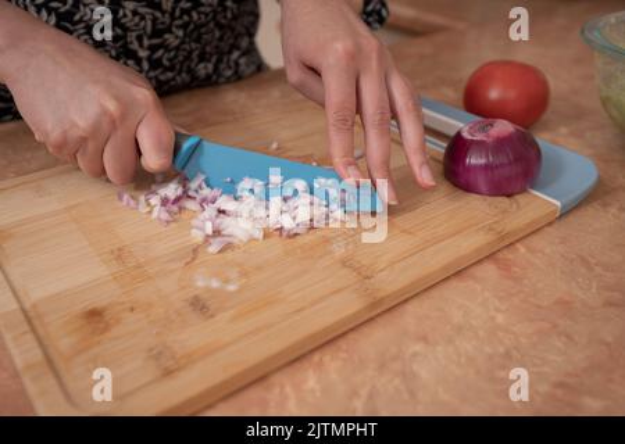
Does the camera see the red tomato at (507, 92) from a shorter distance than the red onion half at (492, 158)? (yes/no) No
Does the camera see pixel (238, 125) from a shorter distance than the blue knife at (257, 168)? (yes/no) No
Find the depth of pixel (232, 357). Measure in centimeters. I'd say 55.0 cm.
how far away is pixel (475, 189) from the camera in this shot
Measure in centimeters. It's about 69.4 cm away.
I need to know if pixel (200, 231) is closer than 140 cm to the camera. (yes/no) Yes
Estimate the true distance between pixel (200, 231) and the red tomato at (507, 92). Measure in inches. Somewhere around 12.6 in.
